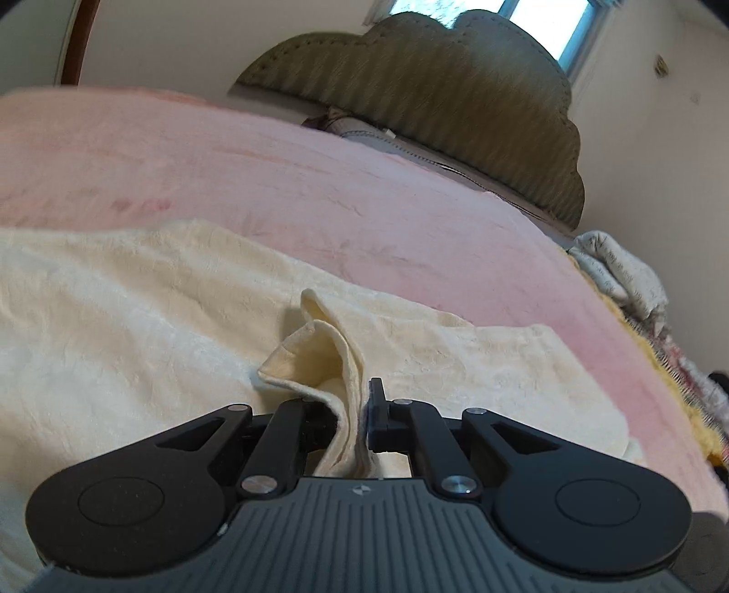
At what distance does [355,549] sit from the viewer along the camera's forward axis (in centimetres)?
4.5

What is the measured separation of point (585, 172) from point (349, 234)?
2.228m

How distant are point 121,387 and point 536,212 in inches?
82.54

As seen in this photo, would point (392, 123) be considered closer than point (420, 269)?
No

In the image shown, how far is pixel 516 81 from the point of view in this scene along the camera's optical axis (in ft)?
4.185

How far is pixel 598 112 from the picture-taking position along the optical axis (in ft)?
4.856

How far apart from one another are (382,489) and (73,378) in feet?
0.422

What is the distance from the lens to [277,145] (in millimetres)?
432

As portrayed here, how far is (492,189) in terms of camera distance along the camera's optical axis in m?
1.592

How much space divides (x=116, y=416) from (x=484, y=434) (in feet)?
0.424

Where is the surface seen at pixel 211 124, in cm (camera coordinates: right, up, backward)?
(-21.4, 26.1, -40.2)

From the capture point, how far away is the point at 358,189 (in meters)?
0.419

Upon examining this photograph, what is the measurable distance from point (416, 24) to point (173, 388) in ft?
5.072

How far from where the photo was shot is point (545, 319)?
0.361m

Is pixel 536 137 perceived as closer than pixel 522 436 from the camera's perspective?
No

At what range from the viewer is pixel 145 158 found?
27.2cm

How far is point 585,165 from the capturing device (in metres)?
1.721

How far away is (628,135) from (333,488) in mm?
2731

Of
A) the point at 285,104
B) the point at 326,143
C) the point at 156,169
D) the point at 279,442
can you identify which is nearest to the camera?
the point at 279,442

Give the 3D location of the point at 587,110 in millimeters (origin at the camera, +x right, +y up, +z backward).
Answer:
(1388, 1203, -1471)

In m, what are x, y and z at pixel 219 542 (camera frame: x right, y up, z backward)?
(-0.024, -0.040, -0.043)

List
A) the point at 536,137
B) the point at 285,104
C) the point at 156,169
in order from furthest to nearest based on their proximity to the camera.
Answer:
the point at 536,137, the point at 285,104, the point at 156,169

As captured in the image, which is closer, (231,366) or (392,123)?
(231,366)
